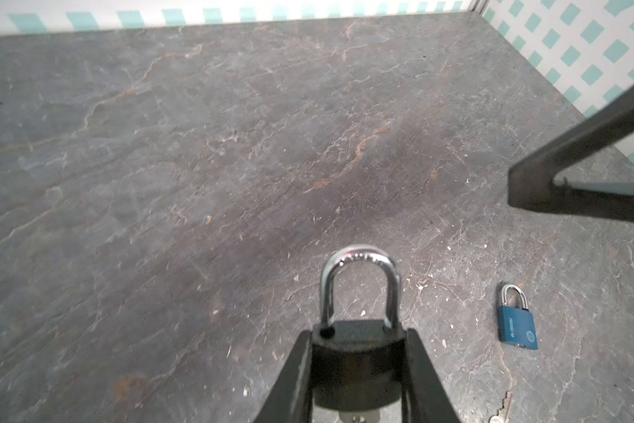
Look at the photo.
How wide is the blue padlock where the fingers would close on it (cm)? Reply in plain English. Answer: I'd say 3.7 cm.
depth from camera for the silver shackle at 338,259
Measure in cm. Reply in plain English. Answer: Its depth is about 8.2 cm.
If you measured straight from the silver shackle at 338,259 to the blue padlock at 516,319 with a ruler, what would you get (cm)? Reply in plain English. Answer: I get 28.7 cm.
